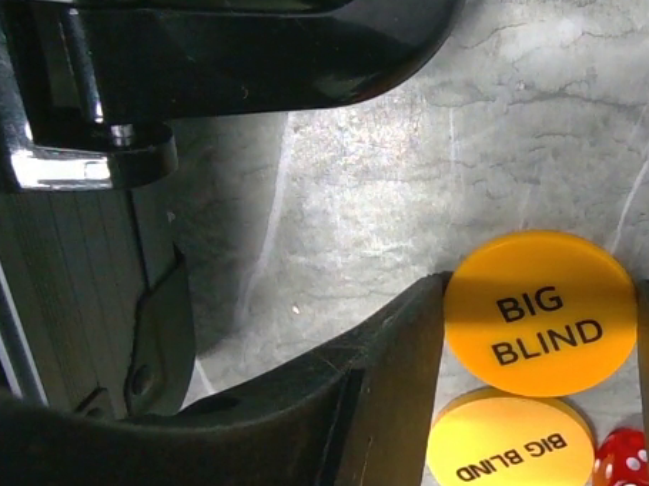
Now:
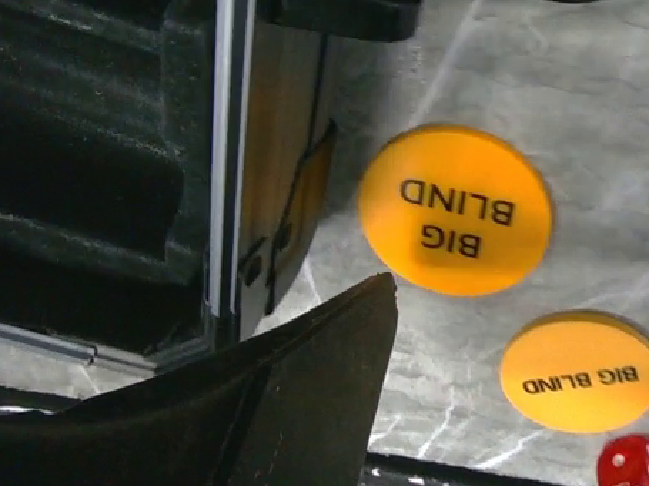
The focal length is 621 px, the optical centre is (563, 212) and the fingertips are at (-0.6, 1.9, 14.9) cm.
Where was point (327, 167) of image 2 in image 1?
[187, 299]
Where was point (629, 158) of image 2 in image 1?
[485, 234]
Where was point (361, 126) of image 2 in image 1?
[222, 251]
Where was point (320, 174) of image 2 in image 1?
[174, 309]
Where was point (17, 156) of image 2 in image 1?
out of view
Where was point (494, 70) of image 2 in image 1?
[327, 175]
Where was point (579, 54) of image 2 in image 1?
[403, 144]
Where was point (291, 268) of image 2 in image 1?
[165, 405]
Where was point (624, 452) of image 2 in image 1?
out of view
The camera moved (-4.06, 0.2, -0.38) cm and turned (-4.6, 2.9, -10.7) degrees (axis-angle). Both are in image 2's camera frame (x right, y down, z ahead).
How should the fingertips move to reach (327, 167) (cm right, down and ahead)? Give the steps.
Match in image 1: (187, 299)
Lens distortion: small
Without the rotation = (187, 299) rotated by (4.6, -2.9, 10.7) degrees = (139, 175)
Parallax in x = 139 − 327 = -188 px
Pixels from centre = 139 − 563 = -424 px
Depth = (focal length × move right − pixels from centre × move ahead) / parallax = (621 × (-4.06) − (-424) × (-0.38)) / (-188) = (-2521.26 − 161.12) / (-188) = -2682.38 / (-188) = 14.3 cm
Right of the camera = (x − centre x) × depth / focal length = (327 − 563) × 14.3 / 621 = -5.4 cm
Down from the camera = (y − centre y) × depth / focal length = (167 − 212) × 14.3 / 621 = -1.0 cm
Offset = (right, down, depth) − fingertips = (-5.4, -1.0, 14.3) − (-0.6, 1.9, 14.9) = (-4.8, -2.9, -0.6) cm
Between the fingers? no
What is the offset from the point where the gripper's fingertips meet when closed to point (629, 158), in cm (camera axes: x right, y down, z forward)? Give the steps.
Match in image 1: (485, 234)
Lens distortion: small
Without the rotation = (485, 234) rotated by (4.6, -2.9, 10.7) degrees = (455, 166)
Parallax in x = 455 − 629 = -174 px
Pixels from centre = 455 − 563 = -108 px
Depth = (focal length × move right − pixels from centre × move ahead) / parallax = (621 × (-4.06) − (-108) × (-0.38)) / (-174) = (-2521.26 − 41.04) / (-174) = -2562.3 / (-174) = 14.7 cm
Right of the camera = (x − centre x) × depth / focal length = (629 − 563) × 14.7 / 621 = 1.6 cm
Down from the camera = (y − centre y) × depth / focal length = (158 − 212) × 14.7 / 621 = -1.3 cm
Offset = (right, down, depth) − fingertips = (1.6, -1.3, 14.7) − (-0.6, 1.9, 14.9) = (2.2, -3.2, -0.2) cm
Between the fingers? no
